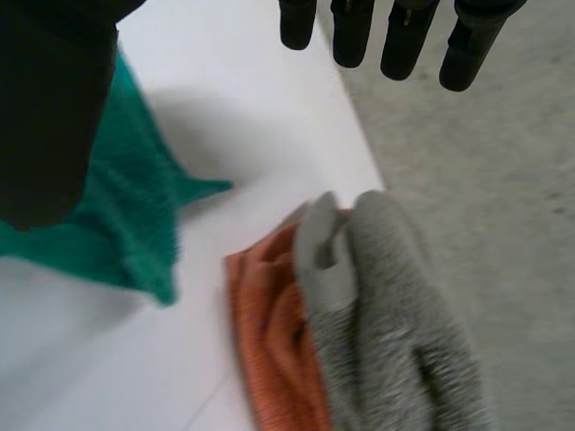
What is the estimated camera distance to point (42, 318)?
0.501 feet

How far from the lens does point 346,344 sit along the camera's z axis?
0.538 ft

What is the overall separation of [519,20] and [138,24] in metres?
0.446

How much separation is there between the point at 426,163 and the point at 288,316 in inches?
16.89

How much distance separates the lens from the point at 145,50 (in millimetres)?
237

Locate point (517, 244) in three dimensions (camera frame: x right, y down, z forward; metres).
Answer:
(0.326, 0.041, 0.555)

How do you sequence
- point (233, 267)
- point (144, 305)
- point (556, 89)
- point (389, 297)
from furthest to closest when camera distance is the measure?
1. point (556, 89)
2. point (233, 267)
3. point (144, 305)
4. point (389, 297)

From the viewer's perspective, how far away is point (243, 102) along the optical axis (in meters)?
0.317

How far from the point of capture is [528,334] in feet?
1.959

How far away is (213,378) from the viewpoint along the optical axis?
8.61 inches

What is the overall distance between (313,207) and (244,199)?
53 mm

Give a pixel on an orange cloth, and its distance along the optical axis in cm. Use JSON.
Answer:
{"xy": [272, 336], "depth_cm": 21.4}

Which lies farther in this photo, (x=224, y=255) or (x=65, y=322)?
(x=224, y=255)

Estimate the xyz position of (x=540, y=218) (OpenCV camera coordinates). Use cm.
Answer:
(34.2, 0.5, 53.1)

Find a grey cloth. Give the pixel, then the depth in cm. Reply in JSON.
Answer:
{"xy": [389, 315], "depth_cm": 15.2}

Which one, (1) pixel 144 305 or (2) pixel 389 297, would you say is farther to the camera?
(1) pixel 144 305

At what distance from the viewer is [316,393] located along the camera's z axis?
0.683 ft

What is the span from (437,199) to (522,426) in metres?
0.420

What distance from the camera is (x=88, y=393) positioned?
0.526 ft
